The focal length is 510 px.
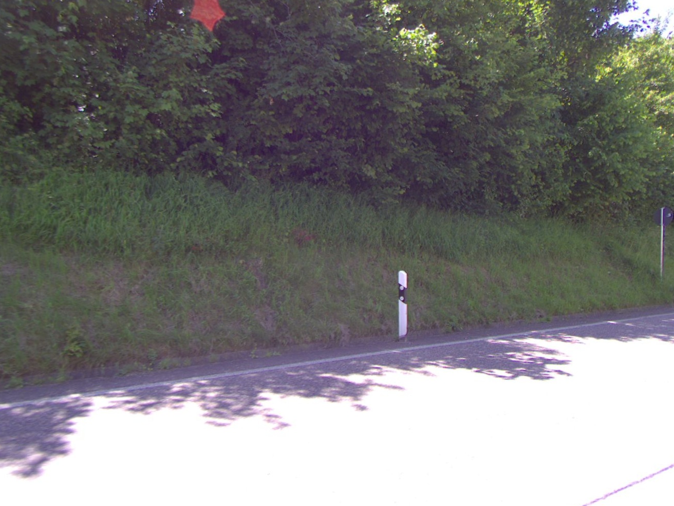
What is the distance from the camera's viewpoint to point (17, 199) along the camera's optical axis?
22.8 ft

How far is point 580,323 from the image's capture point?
10222 mm

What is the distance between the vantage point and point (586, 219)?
62.3ft

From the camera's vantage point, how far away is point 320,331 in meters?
8.04

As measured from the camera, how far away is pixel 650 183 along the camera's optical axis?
21.1 meters

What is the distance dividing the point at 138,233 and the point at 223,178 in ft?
9.83

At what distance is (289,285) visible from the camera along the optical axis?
8.60 meters

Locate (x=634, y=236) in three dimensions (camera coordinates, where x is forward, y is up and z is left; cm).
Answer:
(1949, 60, -1079)

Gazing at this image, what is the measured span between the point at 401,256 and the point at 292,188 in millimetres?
2739

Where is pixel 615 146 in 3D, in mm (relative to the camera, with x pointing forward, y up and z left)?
(17992, 3470, -9384)

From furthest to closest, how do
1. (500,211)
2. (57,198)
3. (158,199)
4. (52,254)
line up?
(500,211)
(158,199)
(57,198)
(52,254)

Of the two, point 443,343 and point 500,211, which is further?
point 500,211

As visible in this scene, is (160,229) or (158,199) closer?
(160,229)

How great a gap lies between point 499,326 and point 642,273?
31.8 feet

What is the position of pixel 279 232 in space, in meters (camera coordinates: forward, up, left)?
(9.55, 0.37, 1.10)

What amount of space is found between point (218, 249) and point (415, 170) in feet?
19.8

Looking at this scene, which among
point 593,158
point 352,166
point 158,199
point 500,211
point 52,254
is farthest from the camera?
point 593,158

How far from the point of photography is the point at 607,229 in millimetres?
19083

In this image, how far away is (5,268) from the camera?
19.9 feet

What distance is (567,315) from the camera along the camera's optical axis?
11336 millimetres

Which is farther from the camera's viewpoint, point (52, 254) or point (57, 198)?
point (57, 198)

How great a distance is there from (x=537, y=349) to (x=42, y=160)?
8.29m

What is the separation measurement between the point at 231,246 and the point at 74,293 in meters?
2.79
